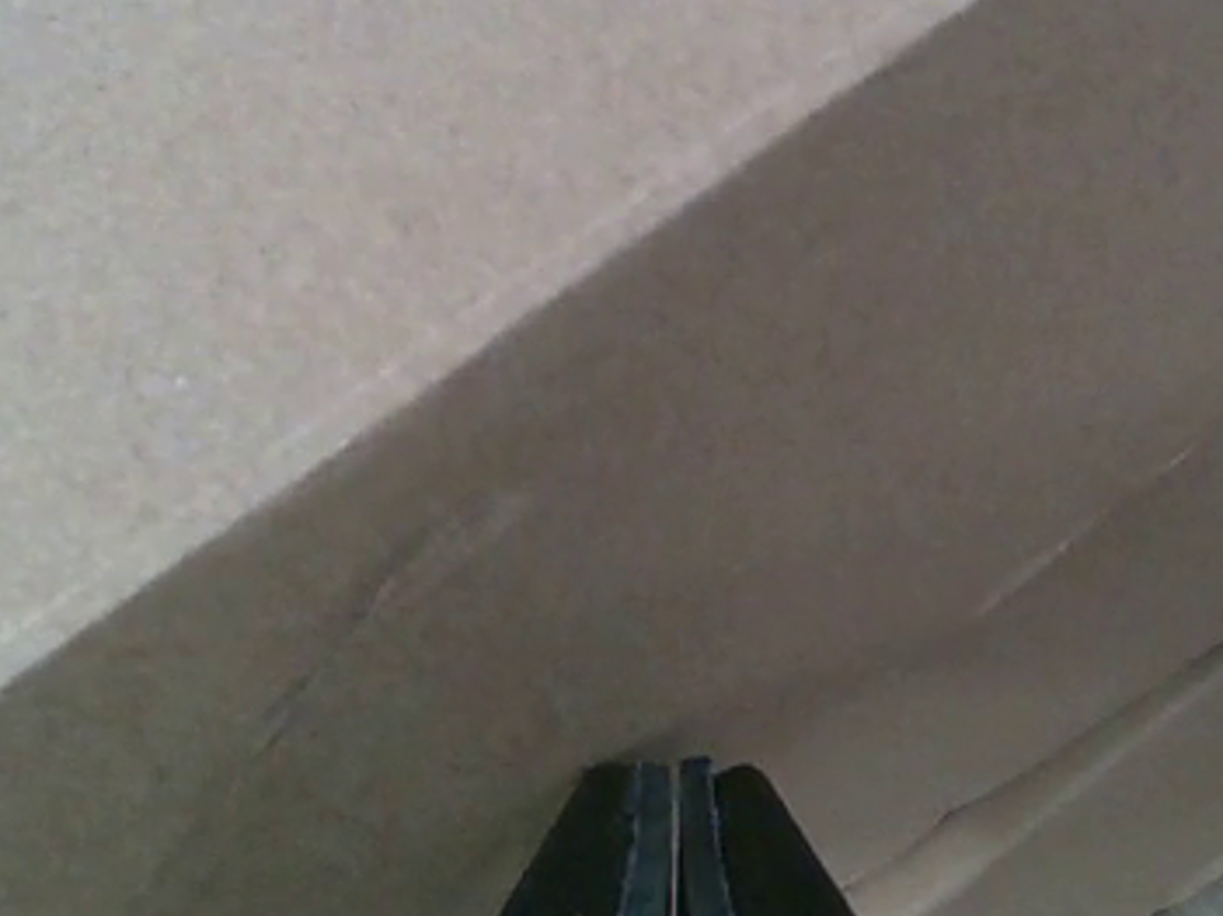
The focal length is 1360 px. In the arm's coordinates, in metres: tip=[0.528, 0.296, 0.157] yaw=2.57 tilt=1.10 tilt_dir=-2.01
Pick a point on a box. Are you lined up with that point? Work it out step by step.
Box: at (426, 172)
Where the gripper would land, going straight down: (670, 845)
Gap right in the image ≈ -0.002 m
Gap up in the image ≈ 0.024 m
Image right, in the arm's axes = (cos(yaw), sin(yaw)) = (cos(2.57), sin(2.57)) = (-0.841, 0.541)
Image up, in the arm's axes = (-sin(yaw), cos(yaw)) = (-0.541, -0.841)
Move = gap right · image right + gap up · image up = -0.002 · (-0.841, 0.541) + 0.024 · (-0.541, -0.841) = (-0.011, -0.021) m
Goal = tip + move = (0.528, 0.296) + (-0.011, -0.021) = (0.517, 0.275) m
Length of the move = √((-0.011)² + (-0.021)²) = 0.024 m
Lined up (within 0.02 m)? 0.024 ≥ 0.02, so no
